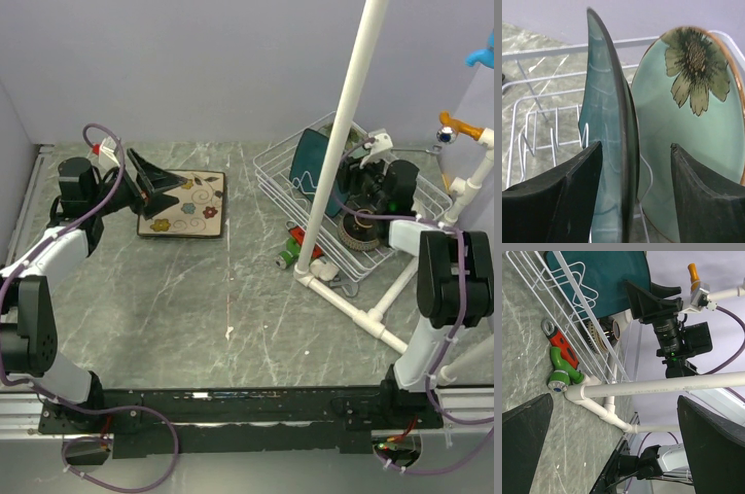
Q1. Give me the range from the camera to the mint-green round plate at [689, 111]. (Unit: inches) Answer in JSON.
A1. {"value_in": 7.9}

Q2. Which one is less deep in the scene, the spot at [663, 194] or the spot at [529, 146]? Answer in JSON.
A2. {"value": "spot at [663, 194]"}

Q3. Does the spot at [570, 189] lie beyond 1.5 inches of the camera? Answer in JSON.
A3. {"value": true}

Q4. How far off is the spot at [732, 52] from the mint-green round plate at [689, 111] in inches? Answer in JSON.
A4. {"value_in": 5.7}

